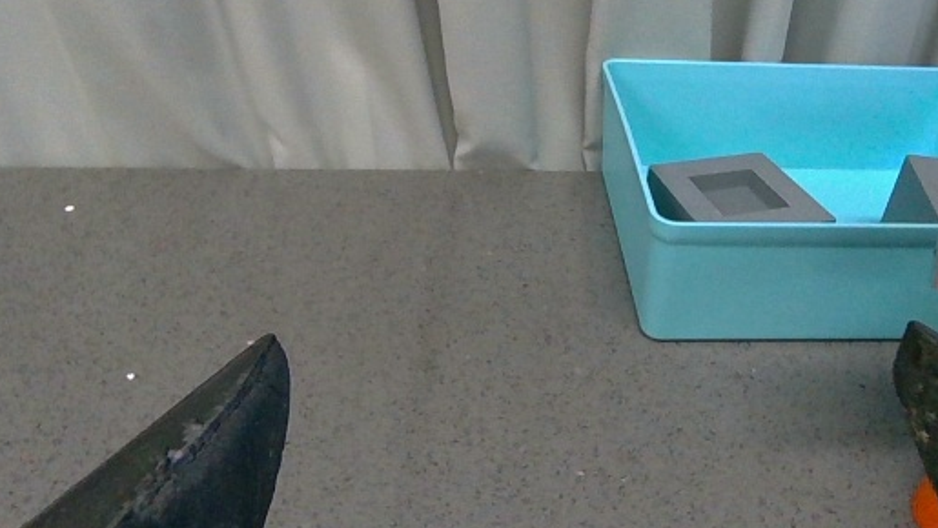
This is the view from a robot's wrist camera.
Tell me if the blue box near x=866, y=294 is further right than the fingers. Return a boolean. True
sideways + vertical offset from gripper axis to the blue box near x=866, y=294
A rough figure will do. Right 21 cm, down 20 cm.
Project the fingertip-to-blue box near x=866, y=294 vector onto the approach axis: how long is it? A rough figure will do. 29 cm.
